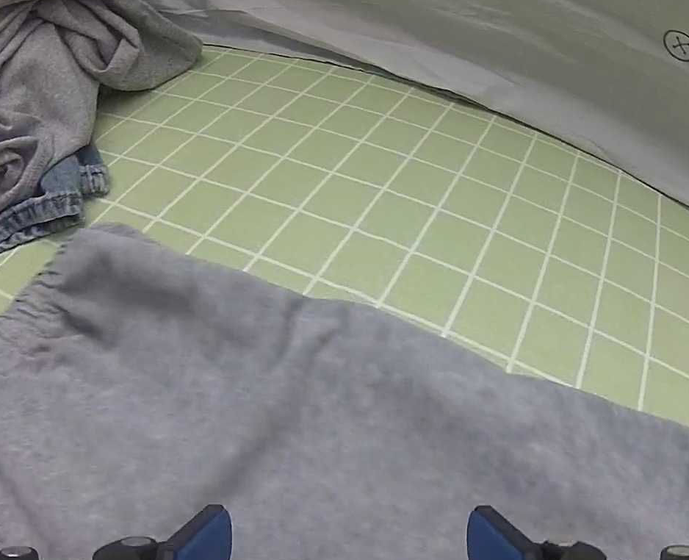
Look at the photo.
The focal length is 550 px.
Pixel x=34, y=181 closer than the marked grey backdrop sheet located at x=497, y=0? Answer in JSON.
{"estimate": true}

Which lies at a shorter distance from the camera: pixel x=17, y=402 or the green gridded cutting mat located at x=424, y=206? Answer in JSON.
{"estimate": "pixel x=17, y=402"}

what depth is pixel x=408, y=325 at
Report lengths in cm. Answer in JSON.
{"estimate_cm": 28}

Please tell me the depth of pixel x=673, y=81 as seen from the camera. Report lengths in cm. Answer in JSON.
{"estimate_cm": 36}

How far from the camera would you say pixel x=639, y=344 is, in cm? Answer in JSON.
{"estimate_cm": 30}

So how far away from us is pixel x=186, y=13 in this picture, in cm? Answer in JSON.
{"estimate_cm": 55}

